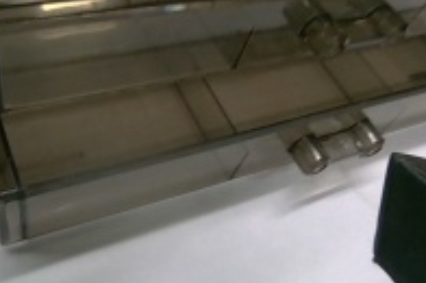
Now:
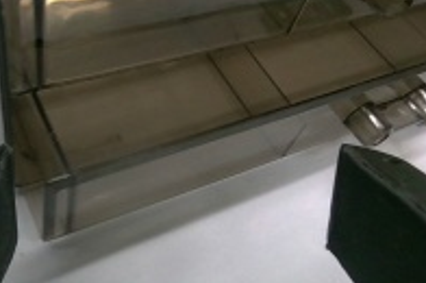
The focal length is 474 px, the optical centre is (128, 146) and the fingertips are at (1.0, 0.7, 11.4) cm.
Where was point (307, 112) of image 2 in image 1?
[252, 140]
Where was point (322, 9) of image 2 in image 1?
[280, 44]
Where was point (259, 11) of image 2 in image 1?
[212, 48]
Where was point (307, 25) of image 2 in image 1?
[253, 62]
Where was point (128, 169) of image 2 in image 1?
[76, 186]
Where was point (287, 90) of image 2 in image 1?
[237, 119]
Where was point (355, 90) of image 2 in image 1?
[298, 122]
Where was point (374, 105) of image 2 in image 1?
[315, 137]
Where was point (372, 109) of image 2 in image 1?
[313, 141]
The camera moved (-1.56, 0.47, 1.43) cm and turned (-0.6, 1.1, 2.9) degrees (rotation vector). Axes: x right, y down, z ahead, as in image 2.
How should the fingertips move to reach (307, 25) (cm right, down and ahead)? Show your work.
Match in image 1: (253, 62)
Lens distortion: small
Corrected for the turn = (253, 62) rotated by (0.6, -1.1, -2.9) degrees = (239, 51)
Parallax in x = 239 − 307 = -68 px
Pixels from centre = 239 − 128 = 111 px
Depth = (focal length × move right − pixels from centre × move ahead) / parallax = (474 × (-1.56) − 111 × 1.43) / (-68) = (-739.44 − 158.73) / (-68) = -898.17 / (-68) = 13.2 cm
Right of the camera = (x − centre x) × depth / focal length = (307 − 128) × 13.2 / 474 = 5.0 cm
Down from the camera = (y − centre y) × depth / focal length = (25 − 146) × 13.2 / 474 = -3.4 cm
Offset = (right, down, depth) − fingertips = (5.0, -3.4, 13.2) − (1.0, 0.7, 11.4) = (4.0, -4.1, 1.8) cm
Between the fingers? no
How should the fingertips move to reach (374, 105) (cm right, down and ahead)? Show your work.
Match in image 1: (315, 137)
Lens distortion: small
Corrected for the turn = (315, 137) rotated by (0.6, -1.1, -2.9) degrees = (304, 123)
Parallax in x = 304 − 374 = -70 px
Pixels from centre = 304 − 128 = 176 px
Depth = (focal length × move right − pixels from centre × move ahead) / parallax = (474 × (-1.56) − 176 × 1.43) / (-70) = (-739.44 − 251.68) / (-70) = -991.12 / (-70) = 14.2 cm
Right of the camera = (x − centre x) × depth / focal length = (374 − 128) × 14.2 / 474 = 7.4 cm
Down from the camera = (y − centre y) × depth / focal length = (105 − 146) × 14.2 / 474 = -1.2 cm
Offset = (right, down, depth) − fingertips = (7.4, -1.2, 14.2) − (1.0, 0.7, 11.4) = (6.4, -1.9, 2.8) cm
Between the fingers? no
